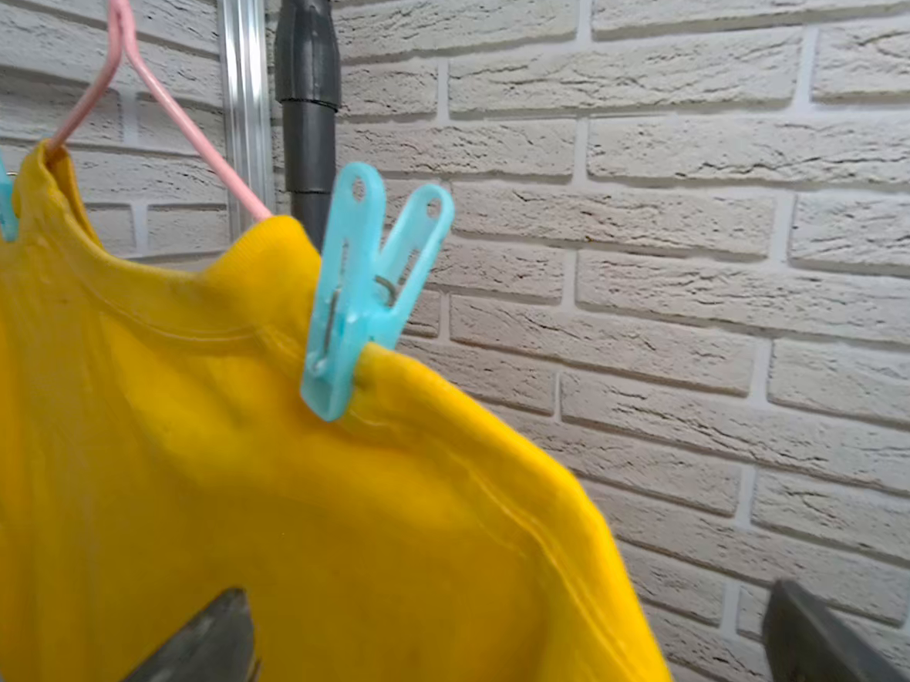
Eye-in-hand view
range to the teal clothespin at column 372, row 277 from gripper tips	6.8 centimetres
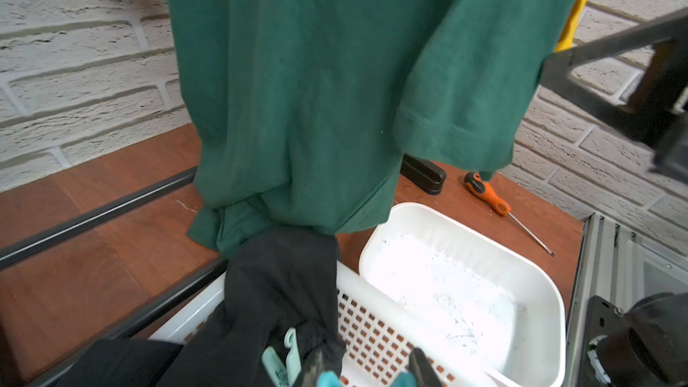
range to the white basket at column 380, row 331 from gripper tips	17.7 centimetres
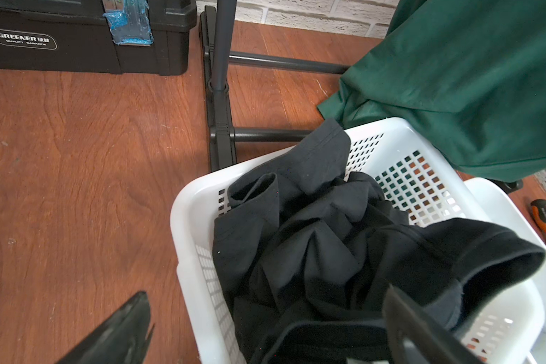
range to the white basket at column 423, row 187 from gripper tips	33.1 centimetres
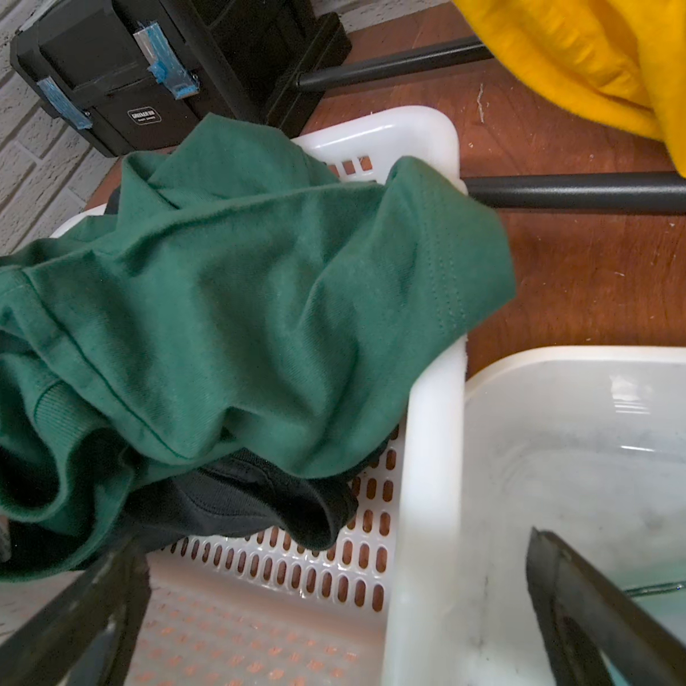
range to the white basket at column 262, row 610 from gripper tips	14.0 centimetres
